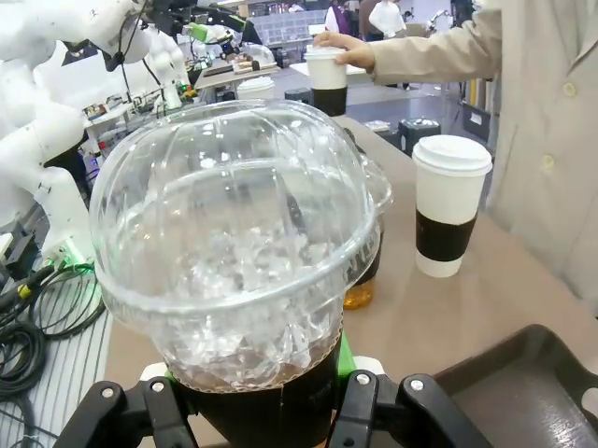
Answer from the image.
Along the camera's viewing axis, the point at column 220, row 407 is 92 millimetres out.
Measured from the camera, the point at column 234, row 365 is 84 millimetres away.
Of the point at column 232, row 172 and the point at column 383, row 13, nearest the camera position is the point at column 232, row 172.
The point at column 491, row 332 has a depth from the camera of 325 millimetres.
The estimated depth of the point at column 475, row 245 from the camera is 447 millimetres.
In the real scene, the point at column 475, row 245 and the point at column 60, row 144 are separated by 877 millimetres, point to point.
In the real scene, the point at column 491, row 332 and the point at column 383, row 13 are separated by 5267 millimetres, point to point.
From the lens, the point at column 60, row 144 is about 642 millimetres away.
